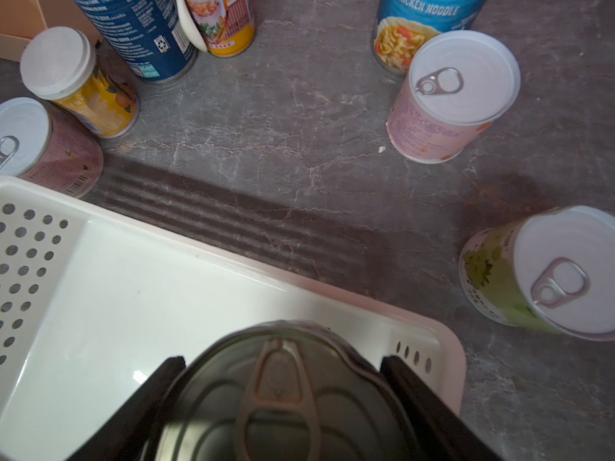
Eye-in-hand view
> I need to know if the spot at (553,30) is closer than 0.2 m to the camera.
no
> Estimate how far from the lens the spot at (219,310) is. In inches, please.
8.9 in
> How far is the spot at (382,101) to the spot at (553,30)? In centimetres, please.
18.0 cm
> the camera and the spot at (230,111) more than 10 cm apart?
yes
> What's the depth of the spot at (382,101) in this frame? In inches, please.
10.6 in
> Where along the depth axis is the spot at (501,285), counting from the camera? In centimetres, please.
18.7 cm
